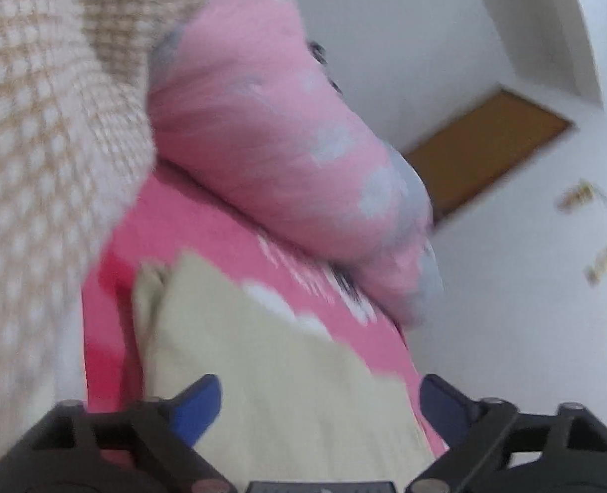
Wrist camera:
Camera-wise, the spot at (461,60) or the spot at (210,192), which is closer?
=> the spot at (210,192)
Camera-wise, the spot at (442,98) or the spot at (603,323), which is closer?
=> the spot at (603,323)
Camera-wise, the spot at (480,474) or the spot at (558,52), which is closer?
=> the spot at (480,474)
